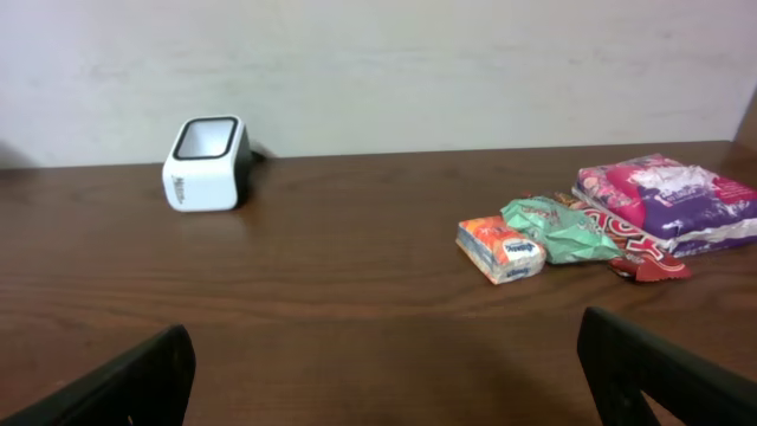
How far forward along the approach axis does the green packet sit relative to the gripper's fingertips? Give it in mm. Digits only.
241
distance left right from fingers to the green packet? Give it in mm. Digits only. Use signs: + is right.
169
